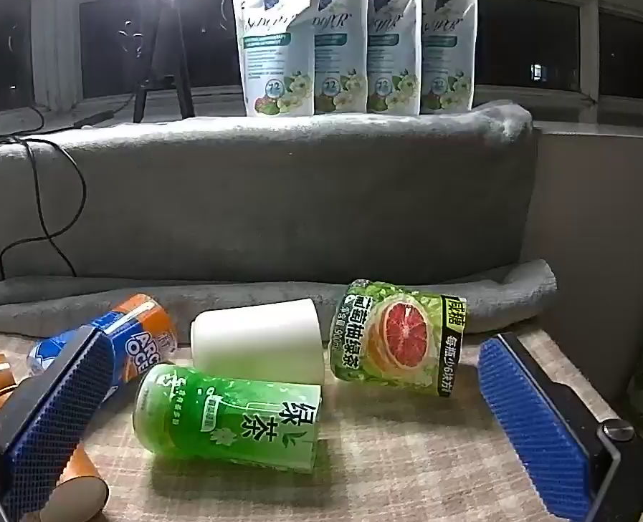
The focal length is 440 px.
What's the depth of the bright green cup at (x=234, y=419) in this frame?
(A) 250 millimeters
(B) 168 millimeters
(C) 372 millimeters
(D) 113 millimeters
A
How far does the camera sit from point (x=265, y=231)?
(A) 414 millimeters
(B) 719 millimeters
A
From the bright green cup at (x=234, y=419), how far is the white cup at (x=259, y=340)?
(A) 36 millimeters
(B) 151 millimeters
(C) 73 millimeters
C
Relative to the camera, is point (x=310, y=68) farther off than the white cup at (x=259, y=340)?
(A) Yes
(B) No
A
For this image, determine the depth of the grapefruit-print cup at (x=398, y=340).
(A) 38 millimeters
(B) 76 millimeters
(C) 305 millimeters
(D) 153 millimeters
C
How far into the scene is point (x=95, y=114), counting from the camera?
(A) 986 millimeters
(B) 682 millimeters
A
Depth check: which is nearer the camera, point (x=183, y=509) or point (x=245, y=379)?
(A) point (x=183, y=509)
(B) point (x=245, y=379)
A
